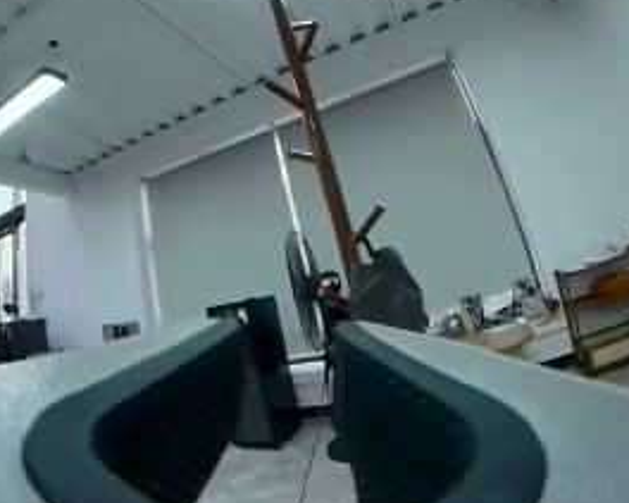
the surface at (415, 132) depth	2.87 m
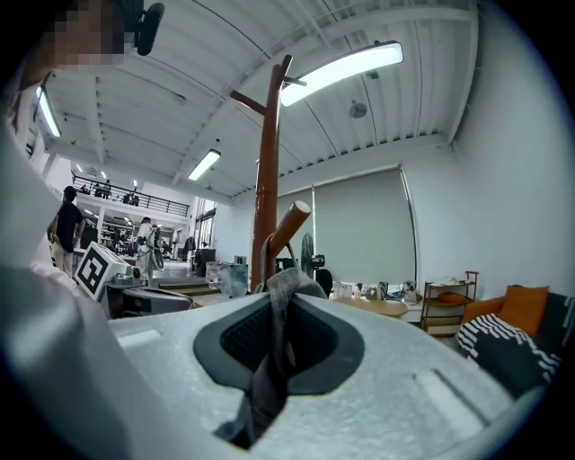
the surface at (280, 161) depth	2.57 m
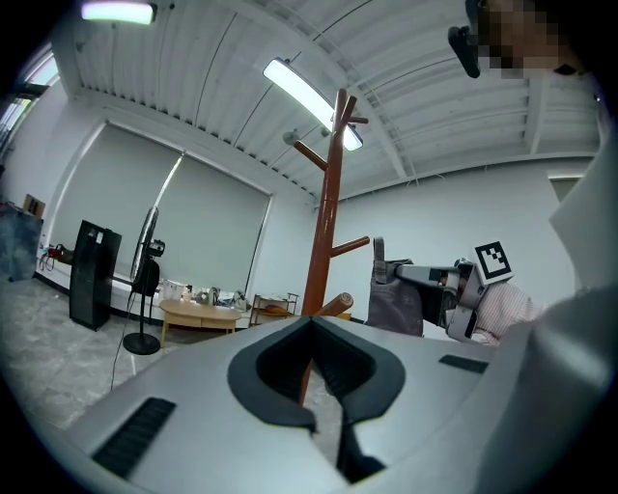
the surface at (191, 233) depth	1.85 m
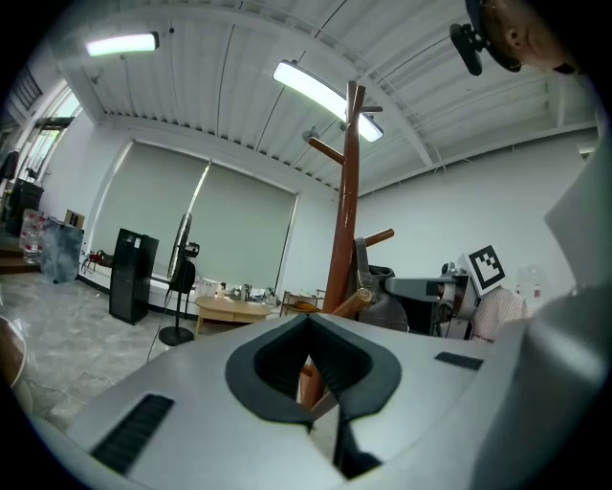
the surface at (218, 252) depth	2.13 m
